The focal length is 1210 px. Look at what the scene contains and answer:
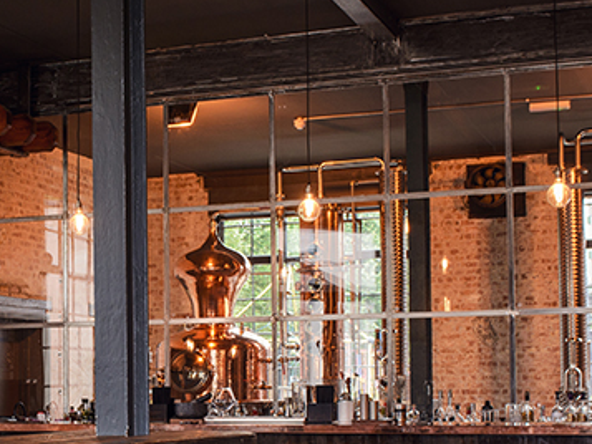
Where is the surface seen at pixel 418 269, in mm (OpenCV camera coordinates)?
(929, 373, 9551)

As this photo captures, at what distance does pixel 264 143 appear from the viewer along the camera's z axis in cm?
1235

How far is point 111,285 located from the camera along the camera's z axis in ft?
15.4

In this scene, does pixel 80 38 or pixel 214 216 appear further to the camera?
pixel 214 216

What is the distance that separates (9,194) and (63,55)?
6.32ft

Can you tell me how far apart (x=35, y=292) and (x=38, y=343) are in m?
0.51

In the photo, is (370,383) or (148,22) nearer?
(148,22)

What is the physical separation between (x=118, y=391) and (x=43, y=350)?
22.1 ft

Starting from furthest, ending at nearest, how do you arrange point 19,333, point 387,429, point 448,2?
1. point 19,333
2. point 448,2
3. point 387,429

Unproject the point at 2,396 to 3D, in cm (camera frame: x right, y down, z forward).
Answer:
(-261, 155, 1050)

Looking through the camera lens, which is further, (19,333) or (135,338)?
(19,333)

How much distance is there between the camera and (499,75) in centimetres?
937

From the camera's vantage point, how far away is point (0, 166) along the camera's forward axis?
11.2 meters

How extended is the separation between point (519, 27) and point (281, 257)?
2.96 metres

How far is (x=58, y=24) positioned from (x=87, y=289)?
343 centimetres

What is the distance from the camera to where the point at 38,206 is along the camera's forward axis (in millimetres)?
11862

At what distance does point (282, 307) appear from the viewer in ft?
36.6

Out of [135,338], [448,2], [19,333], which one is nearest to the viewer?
[135,338]

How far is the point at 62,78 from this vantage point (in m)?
9.94

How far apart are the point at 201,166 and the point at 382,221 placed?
2249 mm

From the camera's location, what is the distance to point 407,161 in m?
9.65

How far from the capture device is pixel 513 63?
29.9 feet

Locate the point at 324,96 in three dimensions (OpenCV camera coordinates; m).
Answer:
(0.22, -1.04, 10.46)
